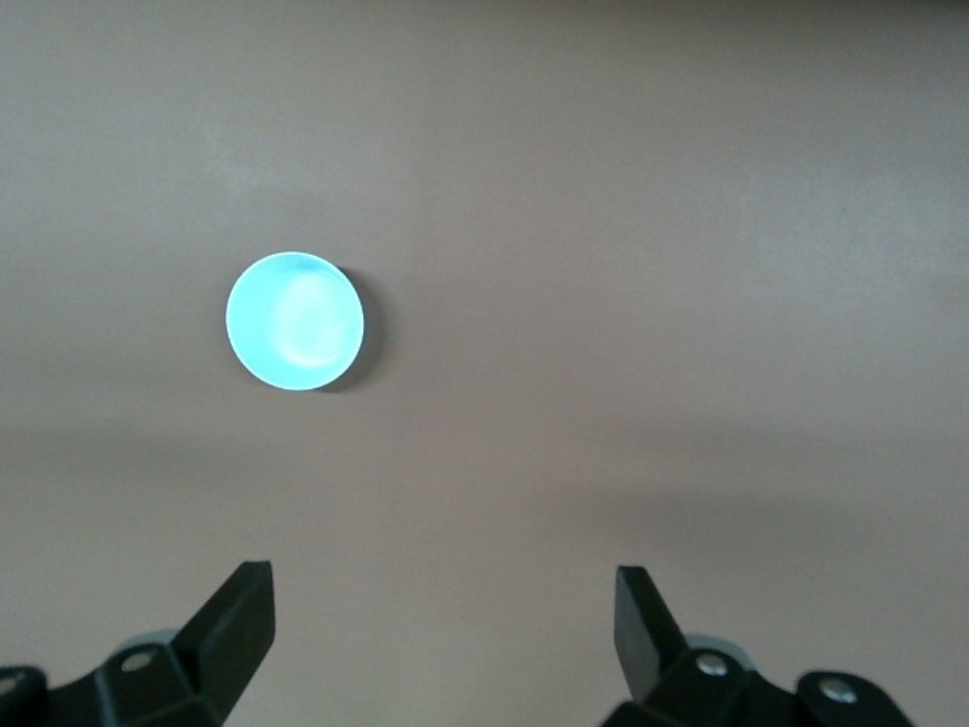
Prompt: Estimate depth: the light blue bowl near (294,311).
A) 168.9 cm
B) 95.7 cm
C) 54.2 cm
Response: C

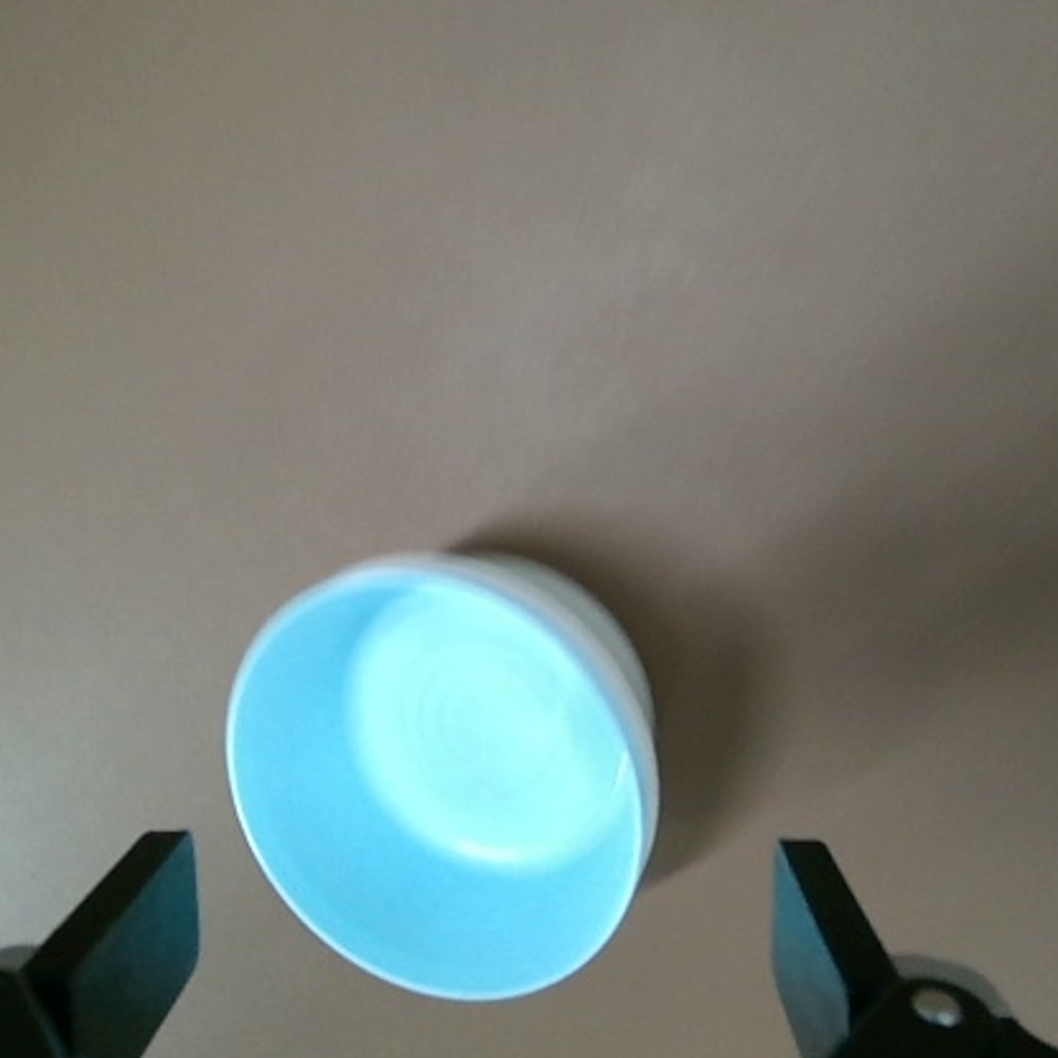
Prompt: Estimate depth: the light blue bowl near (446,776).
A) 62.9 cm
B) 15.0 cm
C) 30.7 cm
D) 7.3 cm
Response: C

